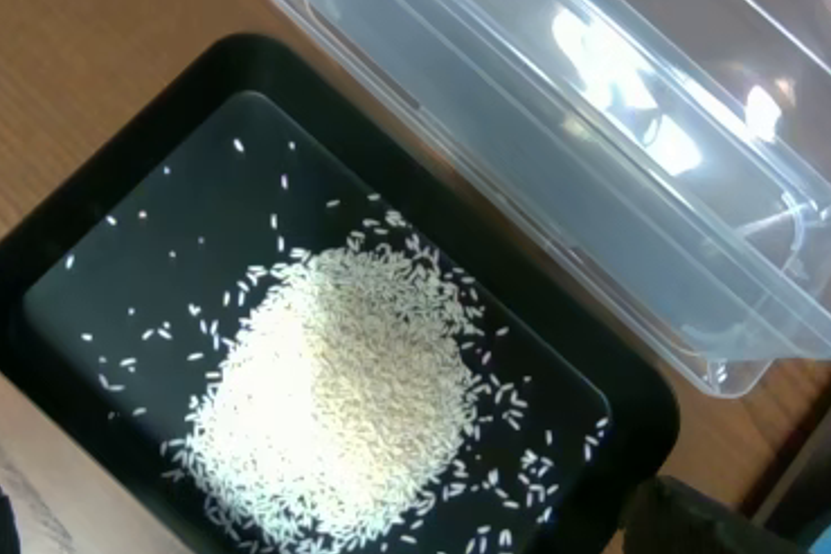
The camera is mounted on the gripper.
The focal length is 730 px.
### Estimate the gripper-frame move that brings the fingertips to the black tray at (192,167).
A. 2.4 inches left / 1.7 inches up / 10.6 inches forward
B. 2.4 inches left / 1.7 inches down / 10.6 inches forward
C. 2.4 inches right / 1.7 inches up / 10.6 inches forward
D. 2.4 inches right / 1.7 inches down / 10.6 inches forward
B

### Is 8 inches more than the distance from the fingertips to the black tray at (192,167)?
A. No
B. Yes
A

